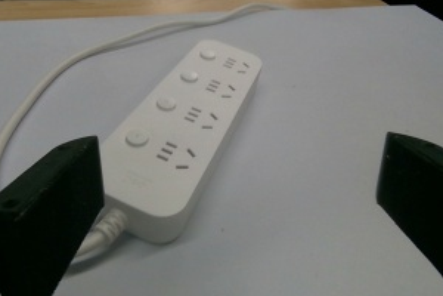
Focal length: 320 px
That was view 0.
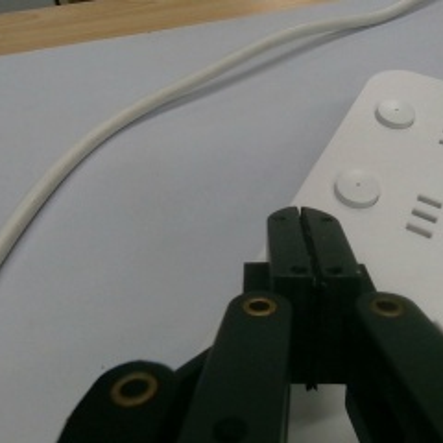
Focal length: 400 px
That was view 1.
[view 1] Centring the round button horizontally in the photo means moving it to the left.
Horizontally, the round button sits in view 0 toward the left.
